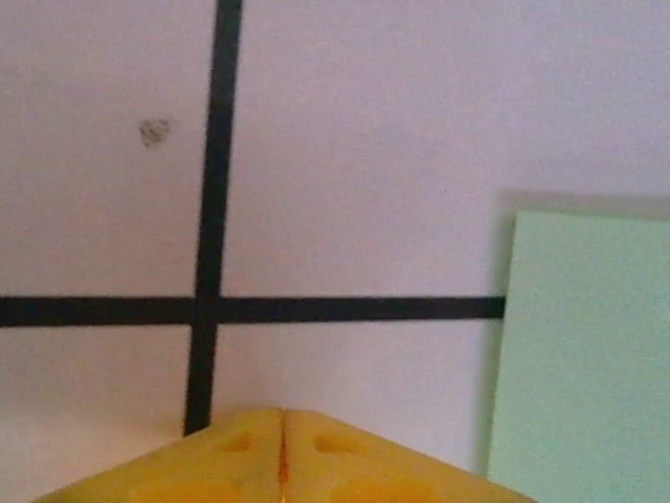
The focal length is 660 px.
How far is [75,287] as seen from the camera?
82mm

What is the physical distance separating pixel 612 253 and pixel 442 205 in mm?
36

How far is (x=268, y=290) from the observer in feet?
0.311

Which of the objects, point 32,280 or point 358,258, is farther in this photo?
point 358,258

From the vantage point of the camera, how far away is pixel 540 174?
0.117 meters

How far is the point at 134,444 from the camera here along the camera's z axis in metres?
0.088

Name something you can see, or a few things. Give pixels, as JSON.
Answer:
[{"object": "paper", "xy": [647, 406]}]

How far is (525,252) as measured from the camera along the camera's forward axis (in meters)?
0.116

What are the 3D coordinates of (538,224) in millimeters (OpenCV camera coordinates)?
(35, -5, 116)

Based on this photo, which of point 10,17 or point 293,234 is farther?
point 293,234

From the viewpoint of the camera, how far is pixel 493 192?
113 mm

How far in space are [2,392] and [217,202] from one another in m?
0.036

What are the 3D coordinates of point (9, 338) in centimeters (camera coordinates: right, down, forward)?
(-4.0, 1.1, 7.8)

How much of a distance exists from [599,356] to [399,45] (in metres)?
0.067

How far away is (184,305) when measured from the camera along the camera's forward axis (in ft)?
0.292

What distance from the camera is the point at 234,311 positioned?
93 millimetres

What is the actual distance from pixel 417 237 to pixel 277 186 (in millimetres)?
26
